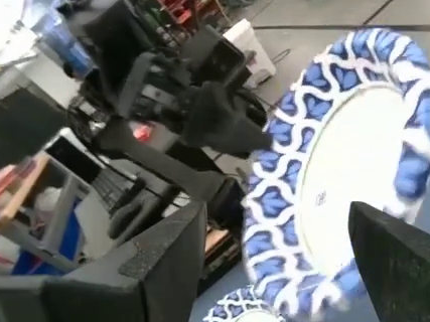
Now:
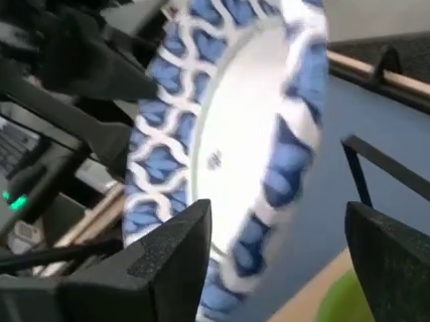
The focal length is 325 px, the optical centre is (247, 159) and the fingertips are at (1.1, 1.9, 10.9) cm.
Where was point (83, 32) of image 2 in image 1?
[217, 99]
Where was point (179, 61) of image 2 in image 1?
[291, 119]
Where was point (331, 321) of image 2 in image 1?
out of view
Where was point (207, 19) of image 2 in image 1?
[317, 86]
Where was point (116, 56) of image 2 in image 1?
[240, 116]
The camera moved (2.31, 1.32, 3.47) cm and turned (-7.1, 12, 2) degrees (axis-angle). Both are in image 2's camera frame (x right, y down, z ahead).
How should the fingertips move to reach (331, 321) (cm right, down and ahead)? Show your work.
In image 1: out of view, so can't triangulate
Depth ≈ 25.5 cm
Right of the camera ≈ 6.7 cm
Down from the camera ≈ 12.9 cm
Offset = (right, down, depth) - fingertips = (6.7, 12.9, 25.5) - (1.1, 1.9, 10.9) = (5.6, 11.0, 14.6) cm
Would the fingertips close on that exact spot? no
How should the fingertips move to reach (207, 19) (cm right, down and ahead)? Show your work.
In image 1: (317, 86)
Lens distortion: small
Without the rotation = (317, 86) rotated by (7.1, -12, -2) degrees = (246, 43)
Shift in x = 246 - 207 = 39 px
Pixels from centre = 246 - 247 = -1 px
Depth = (focal length * move right - pixels from centre * move ahead) / shift = (325 * 2.31 - (-1) * 3.47) / 39 = (750.75 - (-3.47)) / 39 = 754.22 / 39 = 19.3 cm
Right of the camera = (x - centre x) * depth / focal length = (207 - 247) * 19.3 / 325 = -2.4 cm
Down from the camera = (y - centre y) * depth / focal length = (19 - 159) * 19.3 / 325 = -8.3 cm
Offset = (right, down, depth) - fingertips = (-2.4, -8.3, 19.3) - (1.1, 1.9, 10.9) = (-3.5, -10.2, 8.4) cm
Would the fingertips close on that exact spot? no
